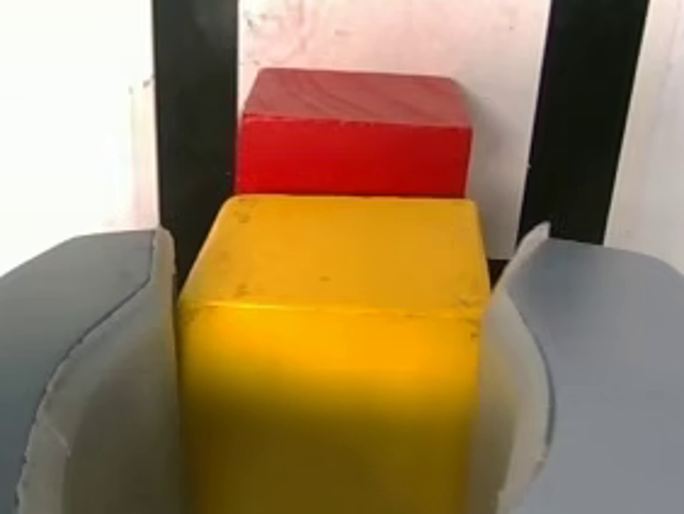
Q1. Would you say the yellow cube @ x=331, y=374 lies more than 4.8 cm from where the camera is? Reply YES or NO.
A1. YES

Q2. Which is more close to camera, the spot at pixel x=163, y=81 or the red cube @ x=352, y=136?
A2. Pretty sure it's the red cube @ x=352, y=136.

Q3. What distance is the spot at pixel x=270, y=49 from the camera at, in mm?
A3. 201 mm.

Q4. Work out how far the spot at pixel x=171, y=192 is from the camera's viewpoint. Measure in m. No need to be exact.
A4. Roughly 0.21 m.

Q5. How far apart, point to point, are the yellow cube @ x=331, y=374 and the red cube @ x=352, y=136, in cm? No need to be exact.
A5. I'd say 6 cm.

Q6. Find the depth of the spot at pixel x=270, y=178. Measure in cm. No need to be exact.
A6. 16 cm from the camera.

